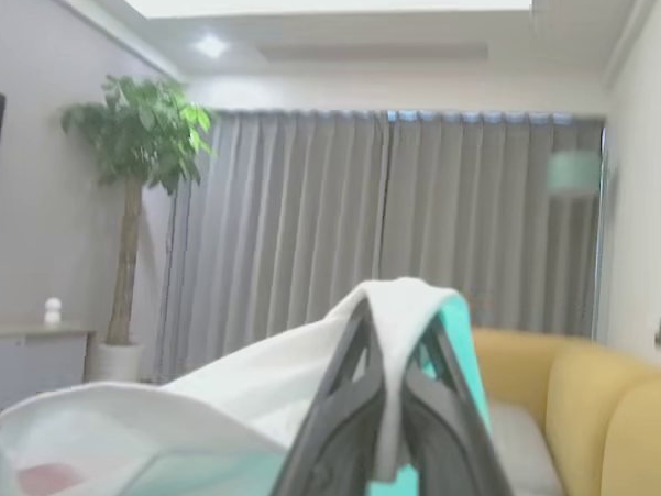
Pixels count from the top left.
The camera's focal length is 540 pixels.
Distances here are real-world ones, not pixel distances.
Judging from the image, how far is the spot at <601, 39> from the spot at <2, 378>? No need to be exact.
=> approx. 3.4 m
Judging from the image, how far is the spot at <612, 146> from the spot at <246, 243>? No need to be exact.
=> approx. 2.5 m
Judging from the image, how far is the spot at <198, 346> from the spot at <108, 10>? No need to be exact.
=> approx. 2.2 m
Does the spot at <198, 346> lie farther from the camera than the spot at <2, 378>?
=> yes
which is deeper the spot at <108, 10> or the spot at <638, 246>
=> the spot at <108, 10>
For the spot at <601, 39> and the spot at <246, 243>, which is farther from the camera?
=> the spot at <246, 243>
